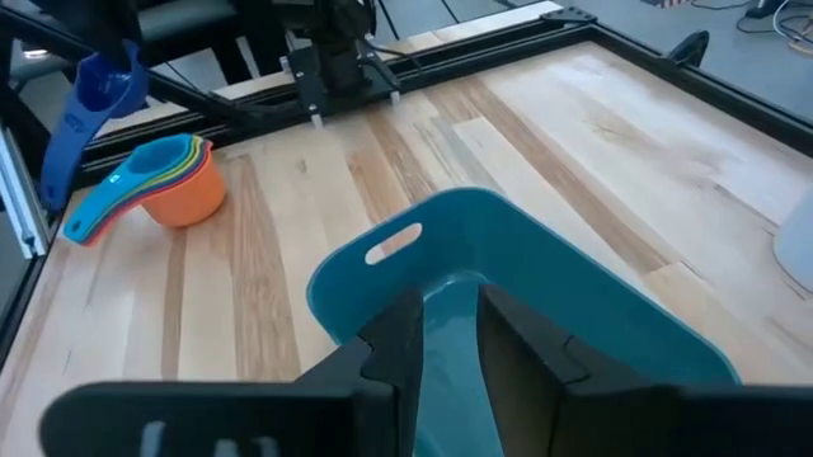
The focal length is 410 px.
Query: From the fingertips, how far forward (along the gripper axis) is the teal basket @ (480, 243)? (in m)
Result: 0.192 metres
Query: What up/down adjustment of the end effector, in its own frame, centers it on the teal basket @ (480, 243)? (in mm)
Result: 62 millimetres down
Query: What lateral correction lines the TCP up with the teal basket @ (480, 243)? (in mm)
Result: 41 millimetres right
